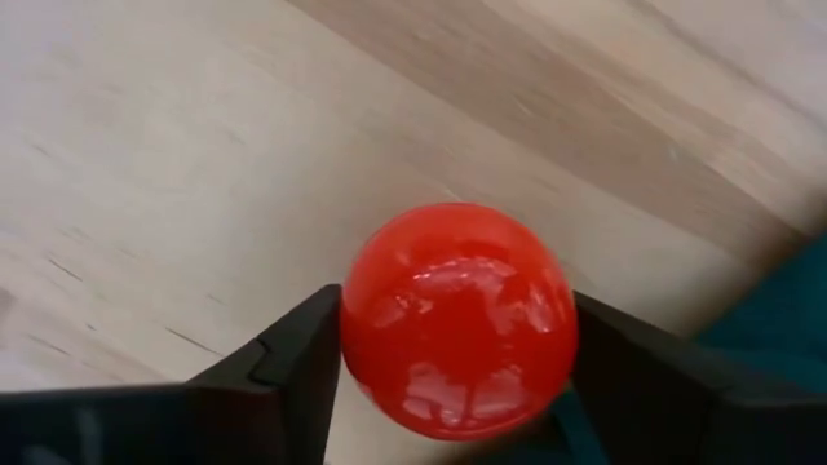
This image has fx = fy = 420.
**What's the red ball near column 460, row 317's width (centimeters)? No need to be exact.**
5 cm

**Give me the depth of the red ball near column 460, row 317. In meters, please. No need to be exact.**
0.08 m

